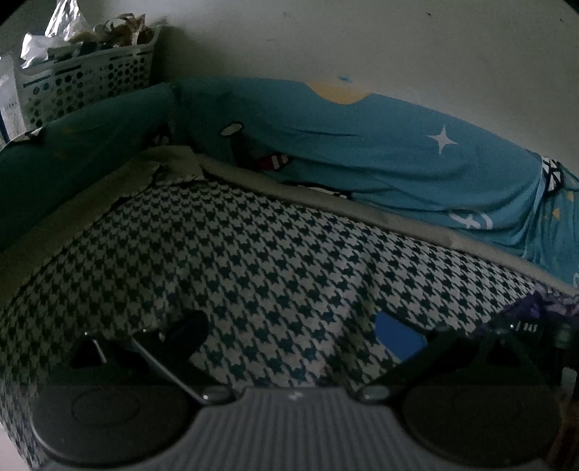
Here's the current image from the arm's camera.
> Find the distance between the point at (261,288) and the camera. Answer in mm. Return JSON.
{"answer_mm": 278}
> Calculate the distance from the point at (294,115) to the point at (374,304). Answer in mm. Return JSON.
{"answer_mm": 306}
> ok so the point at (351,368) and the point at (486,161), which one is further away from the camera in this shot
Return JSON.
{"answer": "point at (486,161)"}
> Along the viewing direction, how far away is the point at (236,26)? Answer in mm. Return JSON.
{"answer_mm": 398}
